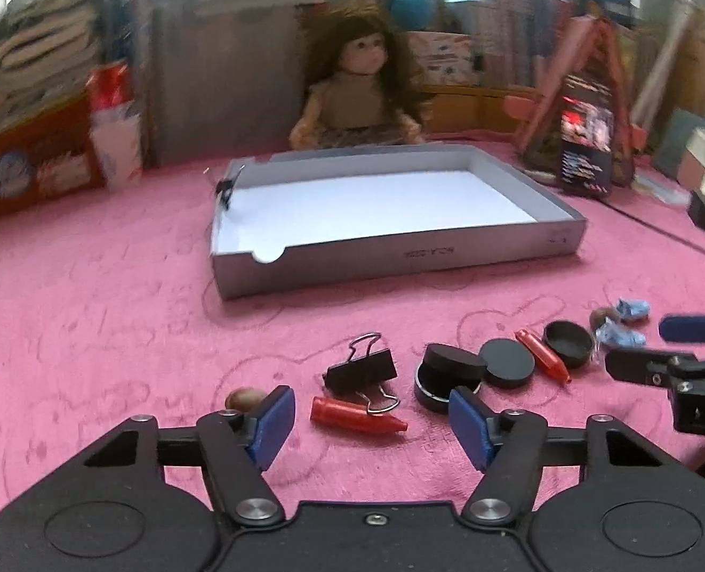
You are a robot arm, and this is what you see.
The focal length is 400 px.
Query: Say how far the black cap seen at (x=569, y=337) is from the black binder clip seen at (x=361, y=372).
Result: 5.3 inches
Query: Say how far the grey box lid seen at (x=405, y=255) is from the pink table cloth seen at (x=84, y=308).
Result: 9.9 inches
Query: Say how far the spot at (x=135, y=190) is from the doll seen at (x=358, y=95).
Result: 13.2 inches
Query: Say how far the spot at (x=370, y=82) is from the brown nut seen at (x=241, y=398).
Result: 19.0 inches
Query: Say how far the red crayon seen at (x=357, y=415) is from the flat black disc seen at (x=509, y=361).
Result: 3.6 inches
